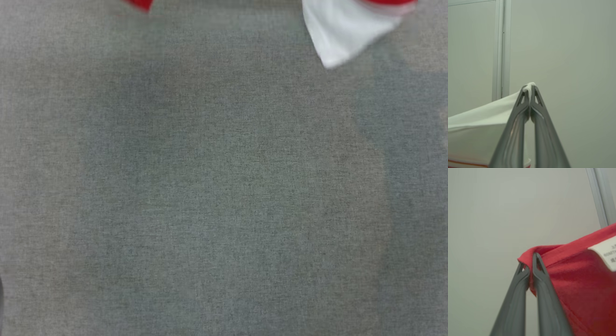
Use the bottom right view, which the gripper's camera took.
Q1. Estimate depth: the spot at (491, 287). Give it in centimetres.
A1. Roughly 48.3 cm.

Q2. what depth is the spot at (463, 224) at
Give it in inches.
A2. Its depth is about 18.6 in.

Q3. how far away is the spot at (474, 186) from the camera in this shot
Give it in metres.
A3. Roughly 0.453 m from the viewpoint.

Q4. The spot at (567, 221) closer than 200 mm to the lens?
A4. Nope.

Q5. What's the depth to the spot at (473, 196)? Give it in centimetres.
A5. Roughly 45.7 cm from the viewpoint.

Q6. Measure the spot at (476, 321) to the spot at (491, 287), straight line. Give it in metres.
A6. ~0.166 m

